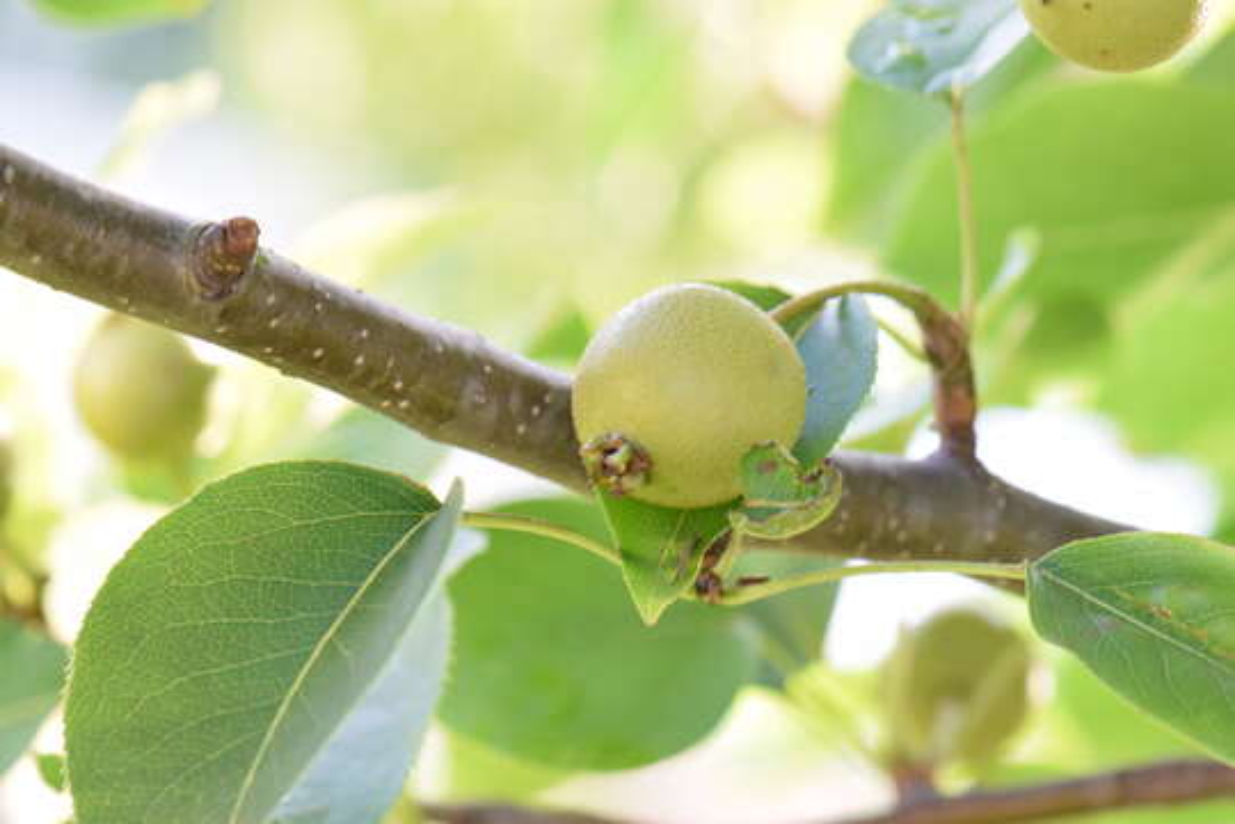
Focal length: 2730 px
> which is nearer, the branch node near (222, 257) or the blurred fruit in background near (140, 390)
The branch node is in front.
> Does the unripe pear near (684, 394) lie beyond 200 millimeters of the camera? (yes/no)
Yes.
> Say the depth of the green leaf near (582, 655).
Somewhere near 492 millimeters.
> What's the distance to the spot at pixel (1119, 564) from the camera position?
343 millimeters from the camera.
> Less than 700 millimeters from the camera: is that where the spot at pixel (133, 392) is? (yes/no)
Yes.
> From where this photo was taken, how far away is the spot at pixel (248, 609)?
I'd say 337 millimeters.
> From the camera, how far is the spot at pixel (236, 300)?
Roughly 329 millimeters from the viewpoint.
